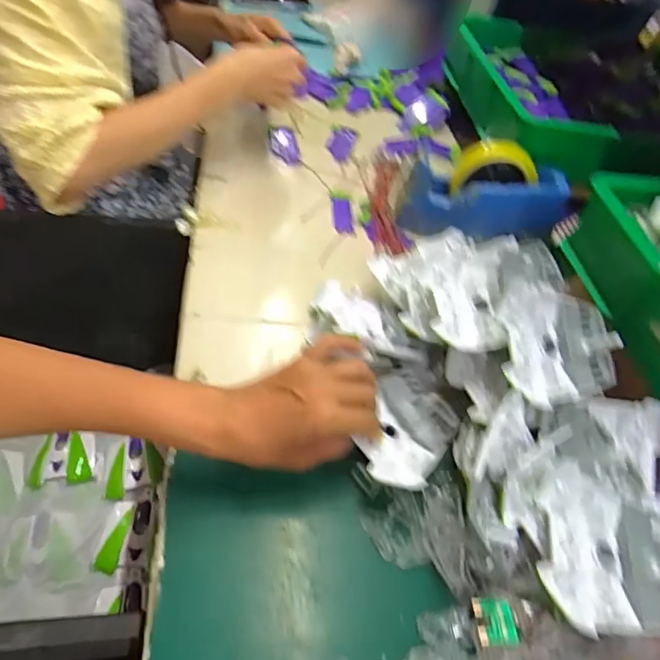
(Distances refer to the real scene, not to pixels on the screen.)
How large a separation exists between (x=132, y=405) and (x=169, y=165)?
636 millimetres

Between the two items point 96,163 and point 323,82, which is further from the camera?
point 323,82

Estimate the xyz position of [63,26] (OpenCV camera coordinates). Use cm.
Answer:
(-25.3, -28.8, 47.3)

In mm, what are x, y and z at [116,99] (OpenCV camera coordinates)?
(-229, -247, 533)

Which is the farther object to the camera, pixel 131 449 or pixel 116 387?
pixel 131 449

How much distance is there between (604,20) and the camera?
2.993ft

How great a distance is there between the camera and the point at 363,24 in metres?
1.014

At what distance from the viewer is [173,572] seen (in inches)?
14.26

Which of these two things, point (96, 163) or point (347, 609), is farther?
point (96, 163)

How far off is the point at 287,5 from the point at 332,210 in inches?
28.93

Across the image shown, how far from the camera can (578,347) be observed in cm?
43.3

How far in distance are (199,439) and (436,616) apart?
0.212 metres

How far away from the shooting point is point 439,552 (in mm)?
385

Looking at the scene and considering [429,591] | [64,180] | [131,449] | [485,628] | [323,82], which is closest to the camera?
[485,628]

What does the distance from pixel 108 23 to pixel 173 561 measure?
20.43 inches

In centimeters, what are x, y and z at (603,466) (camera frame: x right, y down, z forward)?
(20.2, 10.1, 36.9)

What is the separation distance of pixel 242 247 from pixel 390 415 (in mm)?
281

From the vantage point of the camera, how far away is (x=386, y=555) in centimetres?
38.7

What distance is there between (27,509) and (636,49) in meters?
1.245

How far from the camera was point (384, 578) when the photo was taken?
1.246 ft

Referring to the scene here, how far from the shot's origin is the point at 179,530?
1.246 ft

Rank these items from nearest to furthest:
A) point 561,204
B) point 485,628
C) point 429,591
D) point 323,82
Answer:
point 485,628 → point 429,591 → point 561,204 → point 323,82

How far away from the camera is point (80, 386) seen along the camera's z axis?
1.104ft
